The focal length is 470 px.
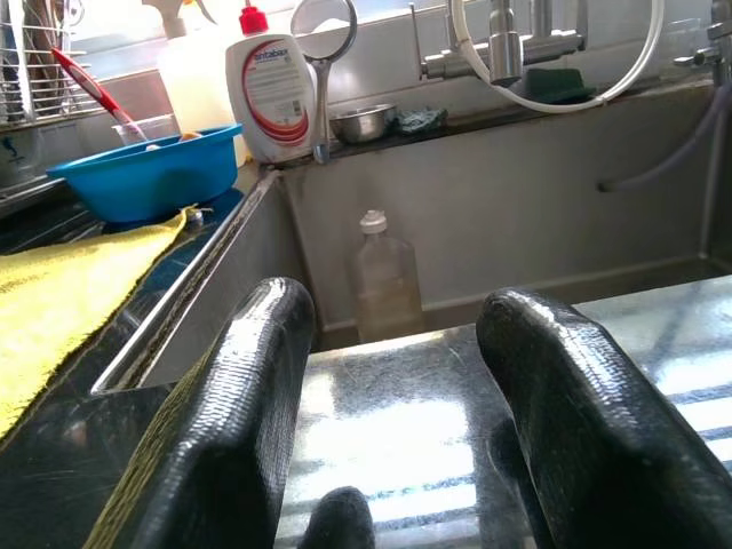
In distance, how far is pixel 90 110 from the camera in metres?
0.518

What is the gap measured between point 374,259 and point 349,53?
0.253 metres

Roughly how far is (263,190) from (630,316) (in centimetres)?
38.8

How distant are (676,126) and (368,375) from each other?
0.604 m

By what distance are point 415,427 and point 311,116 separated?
48.9 centimetres

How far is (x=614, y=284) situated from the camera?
620 mm

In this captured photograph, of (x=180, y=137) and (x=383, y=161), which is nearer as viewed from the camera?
(x=180, y=137)

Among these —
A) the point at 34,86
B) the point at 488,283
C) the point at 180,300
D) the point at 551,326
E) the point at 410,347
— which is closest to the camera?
the point at 551,326

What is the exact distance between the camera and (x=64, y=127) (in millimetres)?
513

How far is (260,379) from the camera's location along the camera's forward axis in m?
0.066

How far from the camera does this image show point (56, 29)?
49.0 cm

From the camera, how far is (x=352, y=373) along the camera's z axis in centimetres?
13.6

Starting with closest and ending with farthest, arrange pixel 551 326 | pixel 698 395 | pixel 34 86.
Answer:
1. pixel 551 326
2. pixel 698 395
3. pixel 34 86

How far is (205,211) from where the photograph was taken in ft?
1.262

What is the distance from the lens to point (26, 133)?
1.496 ft

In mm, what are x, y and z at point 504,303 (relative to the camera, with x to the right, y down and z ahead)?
(28, 6, 95)

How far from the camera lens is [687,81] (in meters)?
0.538

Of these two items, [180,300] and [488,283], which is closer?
[180,300]

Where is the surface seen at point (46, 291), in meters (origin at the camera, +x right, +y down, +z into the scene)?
(-0.191, 0.011, 0.266)

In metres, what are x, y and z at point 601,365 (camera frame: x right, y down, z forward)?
(0.033, 0.013, 0.065)

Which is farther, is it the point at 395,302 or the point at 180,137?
the point at 395,302

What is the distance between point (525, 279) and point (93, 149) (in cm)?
60.0

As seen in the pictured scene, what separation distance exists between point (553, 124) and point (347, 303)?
34.5 centimetres
